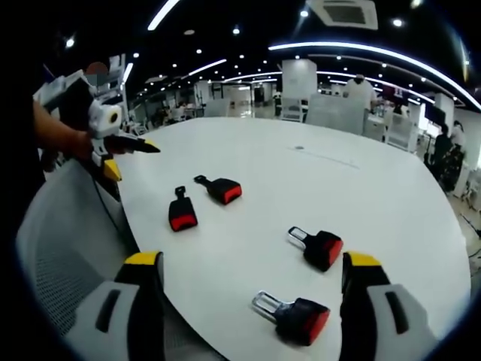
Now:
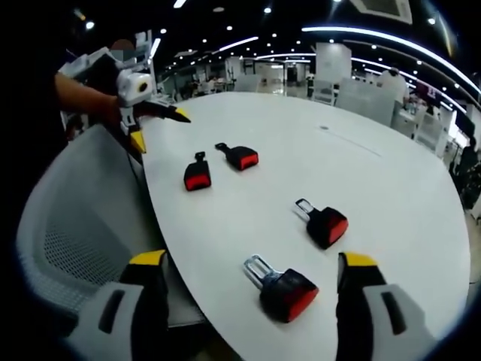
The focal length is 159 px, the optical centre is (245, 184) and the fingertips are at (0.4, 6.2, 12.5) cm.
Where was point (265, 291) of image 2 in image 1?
[280, 323]
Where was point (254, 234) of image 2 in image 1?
[254, 270]
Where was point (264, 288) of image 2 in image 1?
[278, 321]
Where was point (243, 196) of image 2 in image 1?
[234, 232]
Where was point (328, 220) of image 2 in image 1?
[323, 243]
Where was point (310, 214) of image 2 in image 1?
[304, 241]
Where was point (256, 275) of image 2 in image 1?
[267, 310]
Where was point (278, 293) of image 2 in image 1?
[294, 321]
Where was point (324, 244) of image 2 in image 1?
[323, 266]
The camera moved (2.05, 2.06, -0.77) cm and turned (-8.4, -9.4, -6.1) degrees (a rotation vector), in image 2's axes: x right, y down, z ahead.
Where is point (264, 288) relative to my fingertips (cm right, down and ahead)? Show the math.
In image 1: (278, 321)
Lens distortion: too large to triangulate
Estimated depth ≈ 13.8 cm
Right of the camera ≈ 1.9 cm
Down from the camera ≈ 10.8 cm
Offset = (right, down, depth) - fingertips = (1.9, 10.8, 13.8) - (0.4, 6.2, 12.5) = (1.5, 4.6, 1.3) cm
Between the fingers? no
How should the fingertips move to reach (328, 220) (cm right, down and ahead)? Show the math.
In image 1: (323, 243)
Lens distortion: too large to triangulate
Estimated depth ≈ 18.4 cm
Right of the camera ≈ 10.8 cm
Down from the camera ≈ 4.8 cm
Offset = (right, down, depth) - fingertips = (10.8, 4.8, 18.4) - (0.4, 6.2, 12.5) = (10.4, -1.4, 5.9) cm
Between the fingers? no
